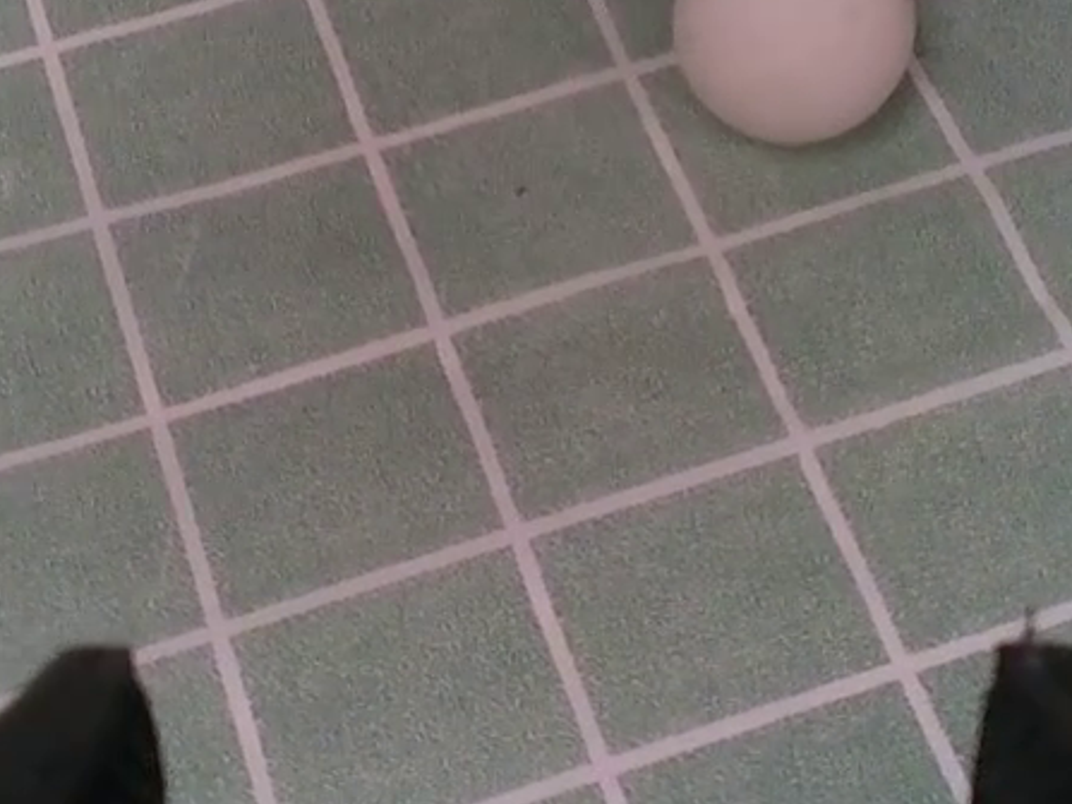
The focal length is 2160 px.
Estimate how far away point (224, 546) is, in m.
0.335
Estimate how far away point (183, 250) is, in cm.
36.2
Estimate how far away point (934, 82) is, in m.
0.379
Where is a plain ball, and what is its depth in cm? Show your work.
Pixel: (792, 8)
Edge pixels: (675, 26), (914, 26)
Apparent span = 914 - 675 = 239 px
Real span ≈ 3.9 cm
Distance from the camera = focal length * real span / apparent span = 2160 * 3.9 / 239 = 35.2 cm
